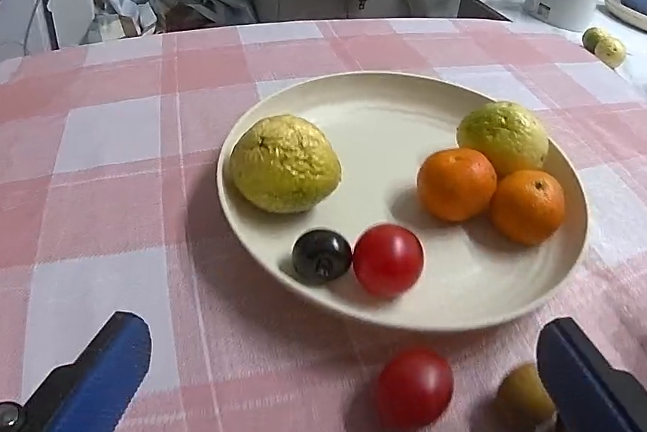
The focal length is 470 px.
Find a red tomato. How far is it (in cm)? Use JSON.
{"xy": [387, 258], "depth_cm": 22.5}
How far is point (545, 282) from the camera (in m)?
0.24
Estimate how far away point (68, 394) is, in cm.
7.2
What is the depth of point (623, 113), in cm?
43.5
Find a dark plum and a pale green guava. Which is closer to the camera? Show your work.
Dark plum: pixel (321, 257), depth ~ 23.1 cm
Pale green guava: pixel (504, 138), depth ~ 28.4 cm
Comparison: 23.1 < 28.4
Closer: dark plum
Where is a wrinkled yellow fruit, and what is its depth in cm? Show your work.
Pixel: (285, 163)
Edge pixels: (248, 202), (321, 129)
Size in pixels = sqrt((321 - 248)**2 + (202 - 129)**2) = 103 px
Physical size ~ 5.8 cm
Depth = focal length * physical size / size in pixels = 470 * 5.8 / 103 = 26.5 cm
